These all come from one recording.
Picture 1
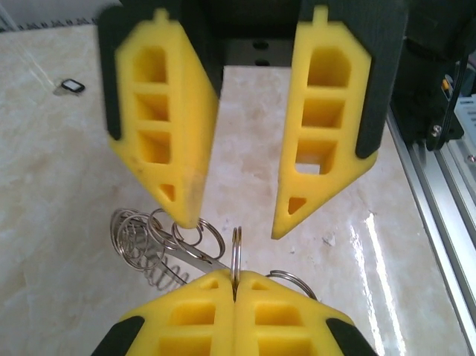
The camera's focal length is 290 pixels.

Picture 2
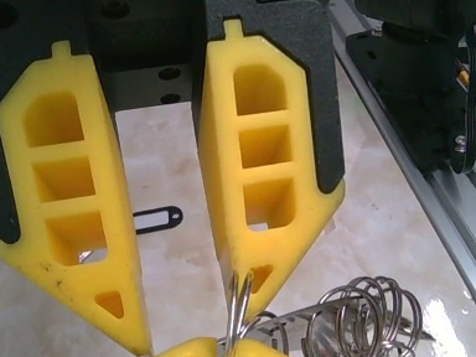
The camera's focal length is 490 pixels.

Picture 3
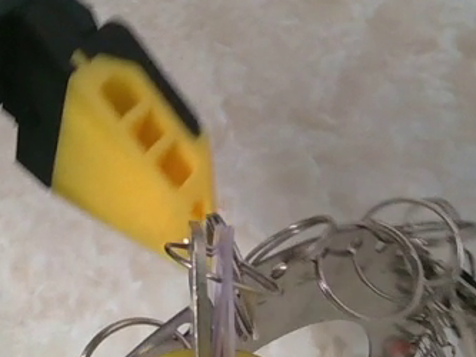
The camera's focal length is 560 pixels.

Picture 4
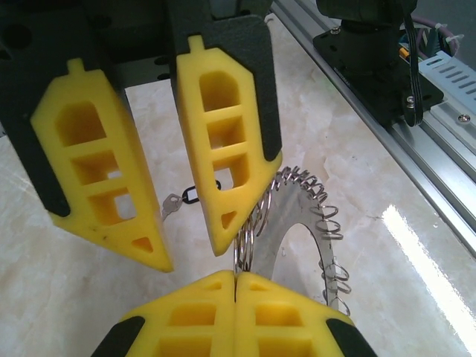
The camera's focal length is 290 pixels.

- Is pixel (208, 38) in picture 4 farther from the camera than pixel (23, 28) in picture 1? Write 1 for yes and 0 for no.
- 0
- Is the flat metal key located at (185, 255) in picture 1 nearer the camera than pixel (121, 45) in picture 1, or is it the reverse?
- pixel (121, 45) in picture 1
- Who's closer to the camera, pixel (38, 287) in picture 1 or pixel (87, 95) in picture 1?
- pixel (38, 287) in picture 1
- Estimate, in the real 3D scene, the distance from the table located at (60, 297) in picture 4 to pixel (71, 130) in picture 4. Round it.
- about 0.33 m
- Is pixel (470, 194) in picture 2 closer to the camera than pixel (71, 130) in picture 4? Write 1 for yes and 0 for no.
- 0
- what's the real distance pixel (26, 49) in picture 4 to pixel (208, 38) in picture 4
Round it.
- about 0.04 m
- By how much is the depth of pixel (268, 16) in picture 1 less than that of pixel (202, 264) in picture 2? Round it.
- 0.26 m
